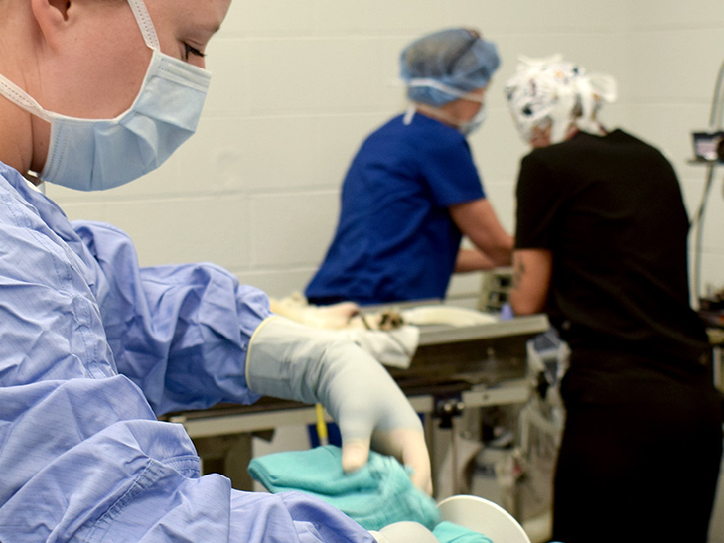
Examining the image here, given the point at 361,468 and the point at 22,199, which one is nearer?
the point at 22,199

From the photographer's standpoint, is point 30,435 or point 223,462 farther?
point 223,462

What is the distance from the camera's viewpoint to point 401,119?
130 inches

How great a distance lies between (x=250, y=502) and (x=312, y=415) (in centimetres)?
174

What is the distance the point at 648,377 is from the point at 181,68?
1867 mm

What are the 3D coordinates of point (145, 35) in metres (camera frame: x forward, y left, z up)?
(1.00, 0.19, 0.21)

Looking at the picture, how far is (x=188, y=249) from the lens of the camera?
3379mm

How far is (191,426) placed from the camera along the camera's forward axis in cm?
240

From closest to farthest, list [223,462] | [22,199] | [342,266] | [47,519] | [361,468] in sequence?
[47,519]
[22,199]
[361,468]
[223,462]
[342,266]

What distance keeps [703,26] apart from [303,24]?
1348 mm

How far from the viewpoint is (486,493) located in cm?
339

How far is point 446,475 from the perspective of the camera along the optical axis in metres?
2.97

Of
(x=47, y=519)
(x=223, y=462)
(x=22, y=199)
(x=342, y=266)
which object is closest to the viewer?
(x=47, y=519)

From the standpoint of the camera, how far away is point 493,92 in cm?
386

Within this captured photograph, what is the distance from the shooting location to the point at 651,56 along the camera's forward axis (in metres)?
4.03

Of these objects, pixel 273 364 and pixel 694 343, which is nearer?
pixel 273 364

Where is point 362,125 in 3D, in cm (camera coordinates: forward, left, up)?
(362, 0, 47)

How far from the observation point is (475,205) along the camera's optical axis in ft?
10.6

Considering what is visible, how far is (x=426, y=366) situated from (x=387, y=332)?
220 millimetres

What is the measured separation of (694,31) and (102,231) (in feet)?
9.81

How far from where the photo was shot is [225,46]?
3.38m

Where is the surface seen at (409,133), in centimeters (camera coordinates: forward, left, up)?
(322, -13, 39)

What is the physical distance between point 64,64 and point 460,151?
7.63 ft
